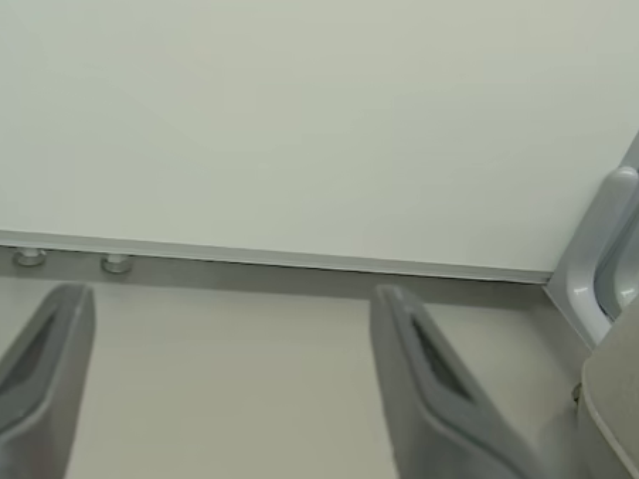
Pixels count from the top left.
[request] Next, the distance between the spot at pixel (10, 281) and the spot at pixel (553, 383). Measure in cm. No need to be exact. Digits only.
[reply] 65
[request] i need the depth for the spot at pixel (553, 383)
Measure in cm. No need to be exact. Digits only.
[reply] 86
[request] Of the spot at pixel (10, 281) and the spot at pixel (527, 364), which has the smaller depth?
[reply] spot at pixel (10, 281)
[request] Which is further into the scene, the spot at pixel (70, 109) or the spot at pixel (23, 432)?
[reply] spot at pixel (70, 109)
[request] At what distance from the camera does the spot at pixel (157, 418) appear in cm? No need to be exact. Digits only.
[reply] 66
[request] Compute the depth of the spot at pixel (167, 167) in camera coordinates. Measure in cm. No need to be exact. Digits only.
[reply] 71
